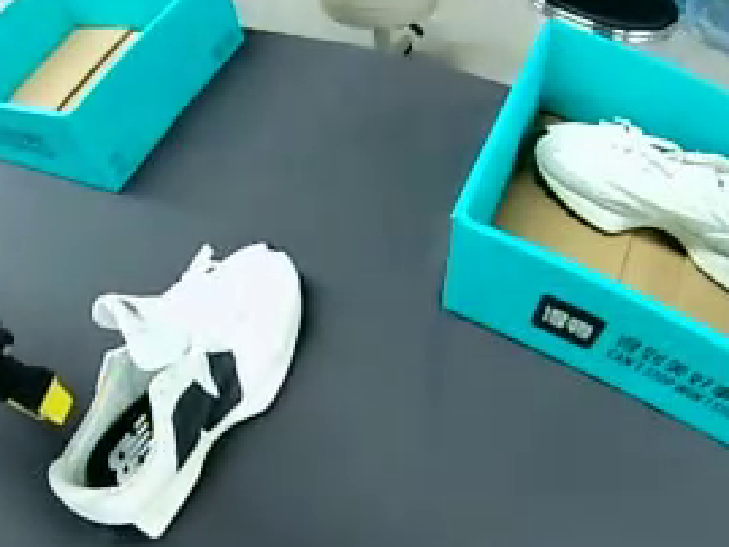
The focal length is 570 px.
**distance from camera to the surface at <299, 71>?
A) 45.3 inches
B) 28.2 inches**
B) 28.2 inches

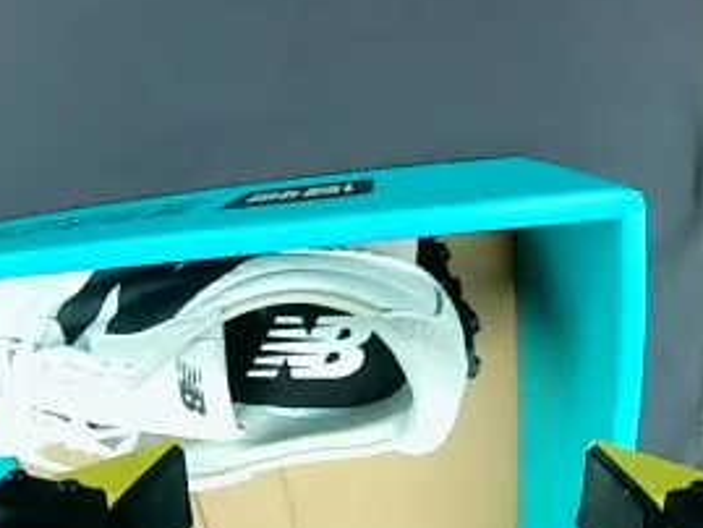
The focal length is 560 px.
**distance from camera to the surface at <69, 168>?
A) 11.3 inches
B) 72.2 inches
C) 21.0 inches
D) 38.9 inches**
A) 11.3 inches

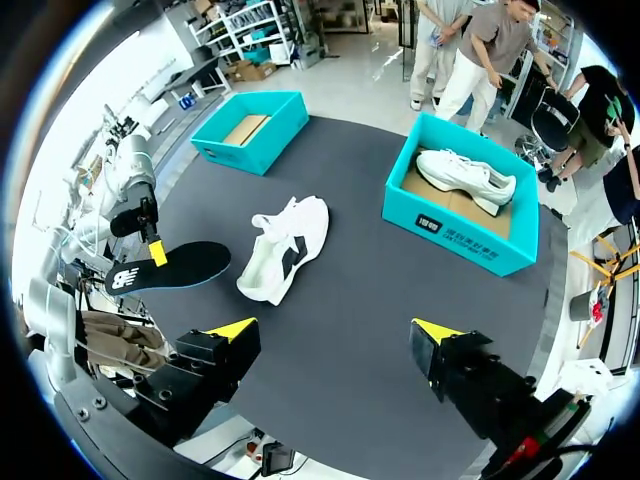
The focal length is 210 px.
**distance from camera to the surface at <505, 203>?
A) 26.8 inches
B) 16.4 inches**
B) 16.4 inches

